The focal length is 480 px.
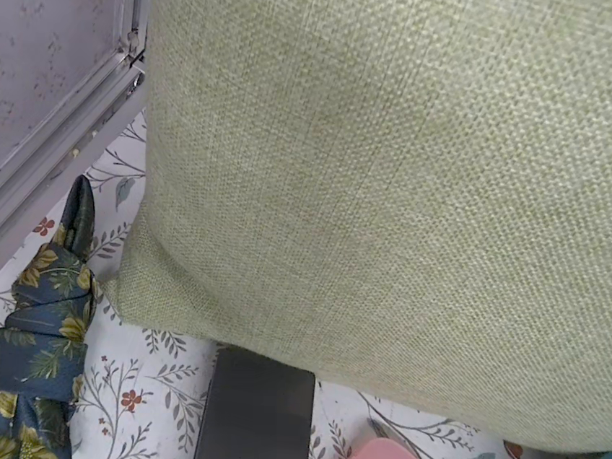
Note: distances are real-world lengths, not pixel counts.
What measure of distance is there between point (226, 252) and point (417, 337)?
9.8cm

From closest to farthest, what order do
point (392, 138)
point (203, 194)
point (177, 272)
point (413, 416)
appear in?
point (392, 138)
point (203, 194)
point (177, 272)
point (413, 416)

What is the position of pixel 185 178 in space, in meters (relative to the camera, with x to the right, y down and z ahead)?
(-0.058, -0.022, 0.226)

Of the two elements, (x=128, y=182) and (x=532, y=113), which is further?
(x=128, y=182)

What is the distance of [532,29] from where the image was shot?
0.149 m

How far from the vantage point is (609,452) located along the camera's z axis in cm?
33.6

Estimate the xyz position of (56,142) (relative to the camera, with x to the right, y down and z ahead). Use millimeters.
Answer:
(-233, -78, 426)

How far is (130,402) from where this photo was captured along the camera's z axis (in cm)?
29.5

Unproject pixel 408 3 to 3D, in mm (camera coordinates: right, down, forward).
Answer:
(26, -57, 150)

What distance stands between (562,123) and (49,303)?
25.1 centimetres

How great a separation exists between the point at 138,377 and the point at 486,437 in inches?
10.36

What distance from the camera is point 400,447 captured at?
0.339 m

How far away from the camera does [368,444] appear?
33.2 centimetres

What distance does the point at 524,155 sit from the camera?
0.168m

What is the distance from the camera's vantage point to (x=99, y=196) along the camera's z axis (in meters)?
0.361

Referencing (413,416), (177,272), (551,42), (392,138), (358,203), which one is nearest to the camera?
(551,42)

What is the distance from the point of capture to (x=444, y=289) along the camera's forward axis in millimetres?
212

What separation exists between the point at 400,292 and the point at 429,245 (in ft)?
0.098

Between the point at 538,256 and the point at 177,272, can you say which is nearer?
the point at 538,256

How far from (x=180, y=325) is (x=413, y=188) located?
0.630 ft

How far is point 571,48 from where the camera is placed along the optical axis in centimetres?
15.0

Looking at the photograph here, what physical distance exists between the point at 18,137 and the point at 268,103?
1.097 feet
